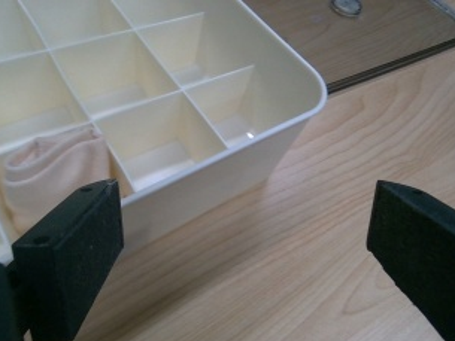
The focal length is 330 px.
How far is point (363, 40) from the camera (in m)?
0.347
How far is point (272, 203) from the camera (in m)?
0.226
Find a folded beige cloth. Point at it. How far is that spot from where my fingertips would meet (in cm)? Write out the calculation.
Where the fingertips would meet: pixel (242, 200), depth ≈ 11.4 cm
Folded beige cloth: pixel (55, 169), depth ≈ 15.2 cm
Ahead = object depth − fingertip depth = 15.2 − 11.4 = 3.8 cm
Right of the fingertips ≈ -8.4 cm
Down from the fingertips ≈ -1.2 cm
Straight-line distance = √(ahead² + right² + down²) = √(3.8² + (-8.4)² + (-1.2)²) = 9.3 cm
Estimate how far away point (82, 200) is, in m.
0.083
